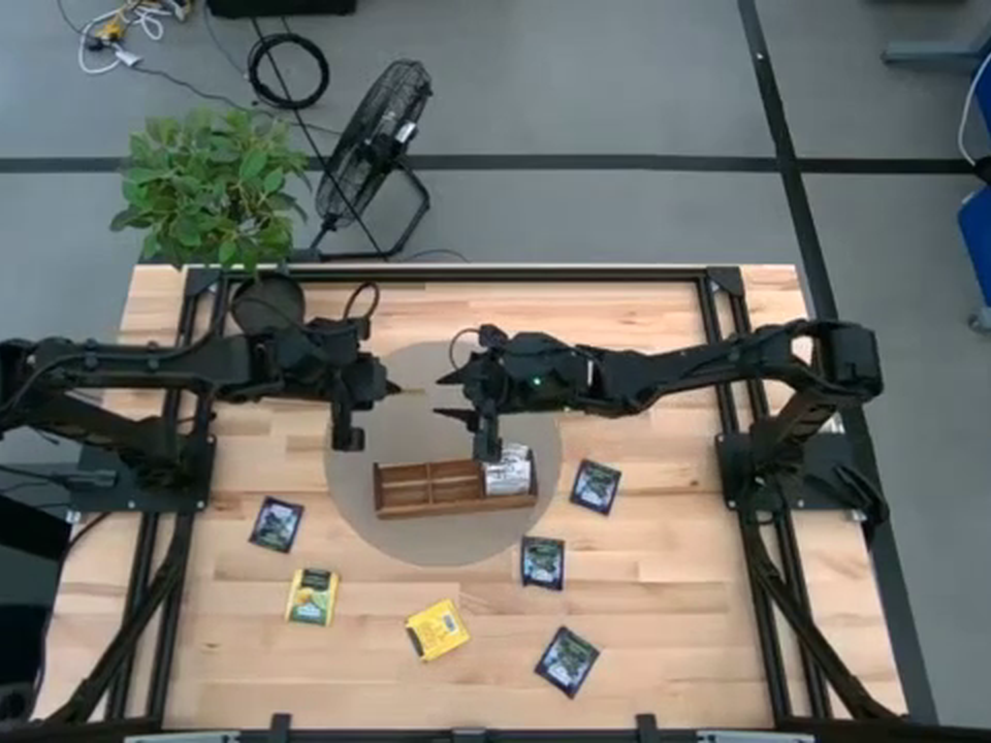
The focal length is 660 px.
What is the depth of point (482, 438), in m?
0.848
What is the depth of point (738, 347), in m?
0.706
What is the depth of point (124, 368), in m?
0.705
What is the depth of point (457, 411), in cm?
89.7
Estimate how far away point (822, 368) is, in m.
0.699
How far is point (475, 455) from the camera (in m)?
0.847
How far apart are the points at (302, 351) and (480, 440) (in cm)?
25.2
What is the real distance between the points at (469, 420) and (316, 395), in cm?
20.0
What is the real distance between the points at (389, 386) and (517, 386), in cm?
19.7
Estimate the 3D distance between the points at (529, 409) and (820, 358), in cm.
33.7
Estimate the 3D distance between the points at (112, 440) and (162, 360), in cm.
18.6
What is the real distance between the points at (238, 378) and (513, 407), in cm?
34.1
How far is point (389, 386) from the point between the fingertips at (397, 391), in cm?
2.5
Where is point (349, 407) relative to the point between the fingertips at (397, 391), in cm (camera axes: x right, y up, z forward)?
-5.9, -2.1, -6.5
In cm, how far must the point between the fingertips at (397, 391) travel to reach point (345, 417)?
10.1
